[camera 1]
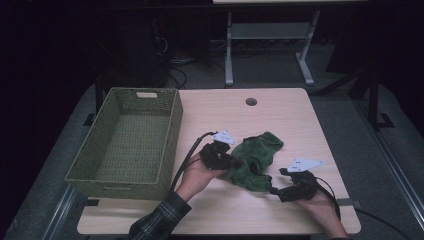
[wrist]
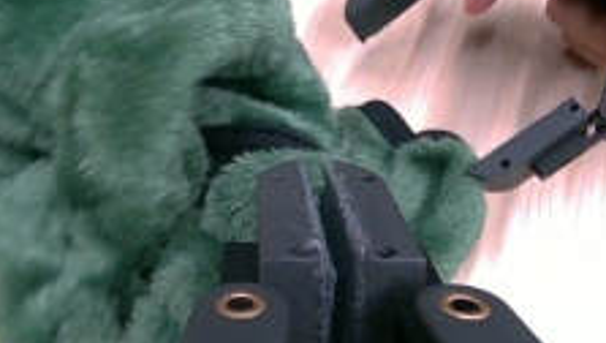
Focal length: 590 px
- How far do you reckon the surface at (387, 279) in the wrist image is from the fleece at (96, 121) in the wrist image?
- 10.2 cm
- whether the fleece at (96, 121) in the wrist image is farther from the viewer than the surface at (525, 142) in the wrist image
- no
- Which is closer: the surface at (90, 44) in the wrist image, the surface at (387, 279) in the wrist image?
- the surface at (387, 279) in the wrist image
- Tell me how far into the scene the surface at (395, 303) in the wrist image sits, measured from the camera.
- 8.1 cm
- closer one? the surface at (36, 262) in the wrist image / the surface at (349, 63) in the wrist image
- the surface at (36, 262) in the wrist image
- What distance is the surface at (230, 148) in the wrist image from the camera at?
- 16.1 cm
